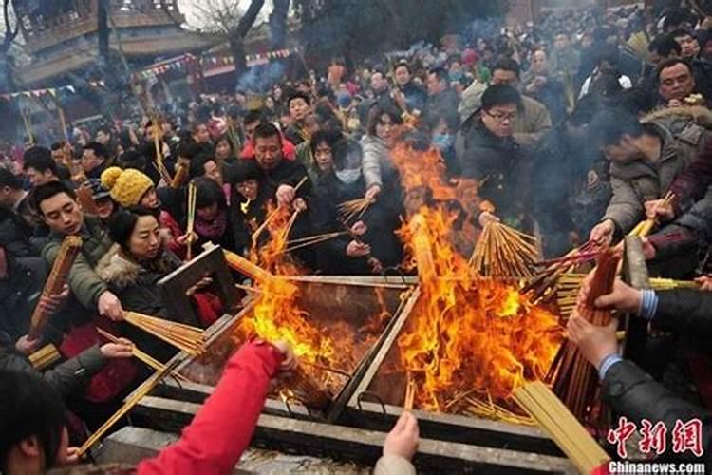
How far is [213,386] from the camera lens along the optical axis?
3500mm

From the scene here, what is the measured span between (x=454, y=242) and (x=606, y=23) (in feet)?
49.0

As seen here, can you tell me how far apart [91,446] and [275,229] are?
7.62 feet

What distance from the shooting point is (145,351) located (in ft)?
12.7

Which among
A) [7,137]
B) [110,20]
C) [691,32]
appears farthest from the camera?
[110,20]

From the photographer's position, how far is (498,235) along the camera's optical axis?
150 inches

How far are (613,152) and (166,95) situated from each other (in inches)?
999

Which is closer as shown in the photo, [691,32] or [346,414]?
[346,414]

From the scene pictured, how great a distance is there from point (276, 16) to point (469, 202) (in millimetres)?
23059

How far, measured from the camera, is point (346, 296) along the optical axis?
416 cm

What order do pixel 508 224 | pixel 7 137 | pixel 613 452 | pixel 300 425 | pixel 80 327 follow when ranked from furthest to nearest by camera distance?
pixel 7 137
pixel 508 224
pixel 80 327
pixel 300 425
pixel 613 452

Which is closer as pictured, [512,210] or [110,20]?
[512,210]

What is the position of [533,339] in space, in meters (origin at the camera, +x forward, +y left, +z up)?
(3.32, -1.03, -0.59)

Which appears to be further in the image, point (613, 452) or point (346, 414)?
point (346, 414)

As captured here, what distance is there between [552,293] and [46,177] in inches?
208

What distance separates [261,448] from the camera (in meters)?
2.90

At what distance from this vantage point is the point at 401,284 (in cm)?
393

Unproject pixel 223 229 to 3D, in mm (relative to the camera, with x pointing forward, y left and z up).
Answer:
(5383, 1250, 76)

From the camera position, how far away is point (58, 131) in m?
23.6

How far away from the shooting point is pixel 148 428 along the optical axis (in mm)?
3197

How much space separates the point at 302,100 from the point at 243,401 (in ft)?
19.8

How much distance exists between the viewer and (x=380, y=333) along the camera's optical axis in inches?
160

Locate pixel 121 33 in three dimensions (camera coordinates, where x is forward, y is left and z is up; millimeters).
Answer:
(33219, 13629, 11859)
